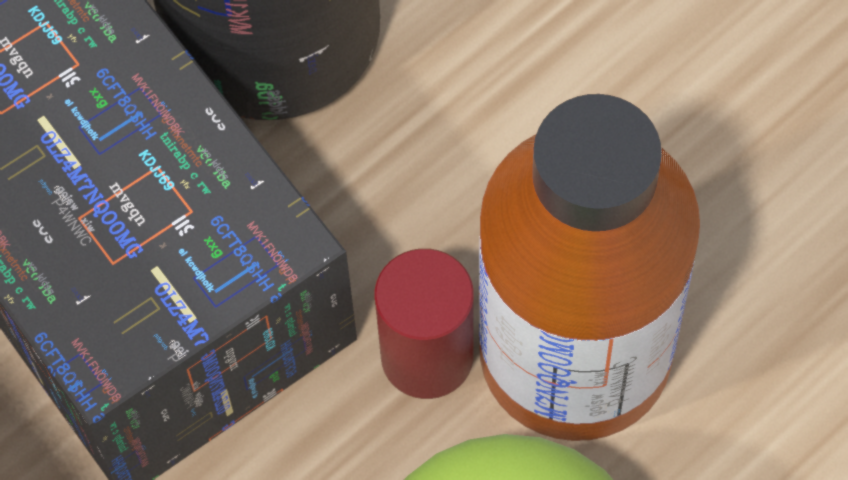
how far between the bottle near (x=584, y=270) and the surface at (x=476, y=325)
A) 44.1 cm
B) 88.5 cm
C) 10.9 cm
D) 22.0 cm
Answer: C
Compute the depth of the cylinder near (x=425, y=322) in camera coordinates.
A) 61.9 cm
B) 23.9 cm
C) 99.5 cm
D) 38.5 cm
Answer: A
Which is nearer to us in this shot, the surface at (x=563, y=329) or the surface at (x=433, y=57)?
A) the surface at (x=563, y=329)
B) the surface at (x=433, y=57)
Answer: A
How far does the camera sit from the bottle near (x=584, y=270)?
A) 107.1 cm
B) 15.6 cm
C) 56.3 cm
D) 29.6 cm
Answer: C
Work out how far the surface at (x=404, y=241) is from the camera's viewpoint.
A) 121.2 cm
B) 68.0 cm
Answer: B
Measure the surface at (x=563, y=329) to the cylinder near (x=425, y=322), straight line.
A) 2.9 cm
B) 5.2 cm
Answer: B
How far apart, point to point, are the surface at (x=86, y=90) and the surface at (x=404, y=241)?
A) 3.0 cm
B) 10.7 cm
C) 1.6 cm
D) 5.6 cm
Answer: B
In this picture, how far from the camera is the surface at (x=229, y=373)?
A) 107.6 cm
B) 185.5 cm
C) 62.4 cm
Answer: C
